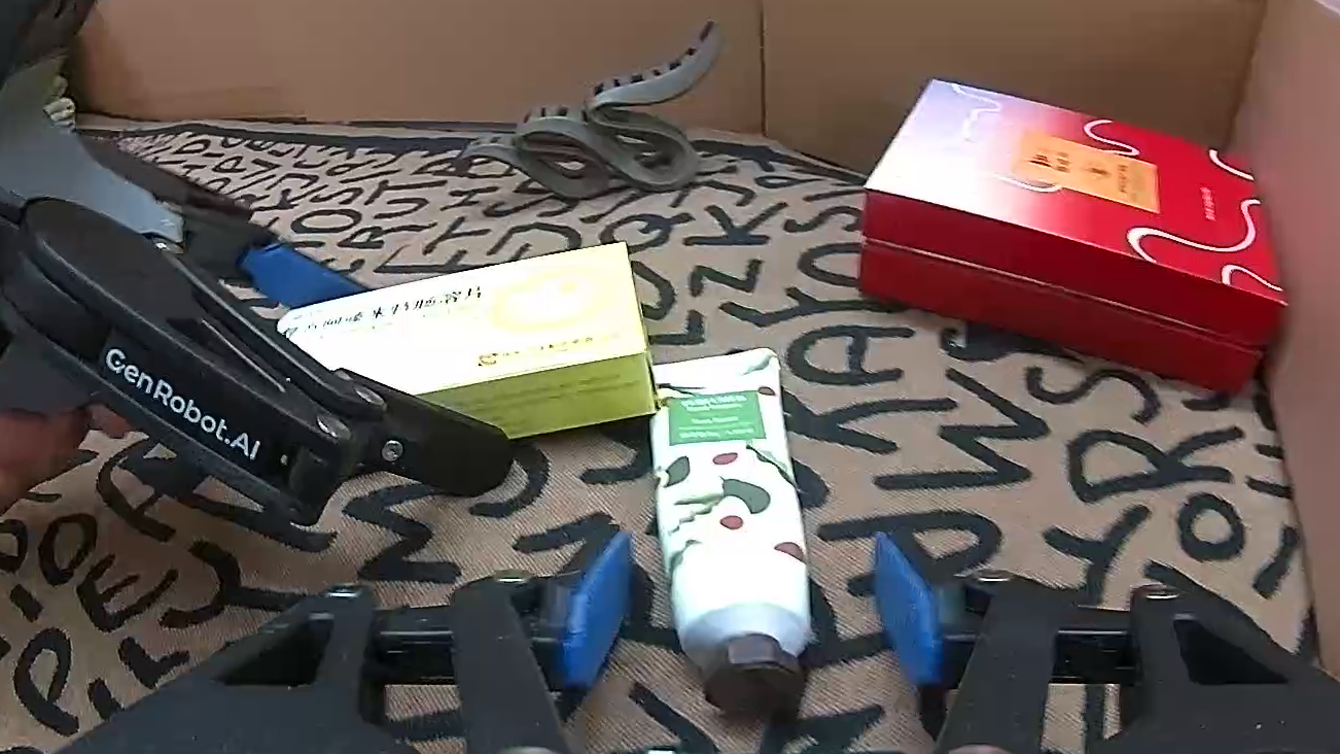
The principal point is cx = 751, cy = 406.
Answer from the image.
Give the position of the tube in the camera frame (x right, y down, z forward), in centimetres. -> (-0.6, 2.5, 14.6)
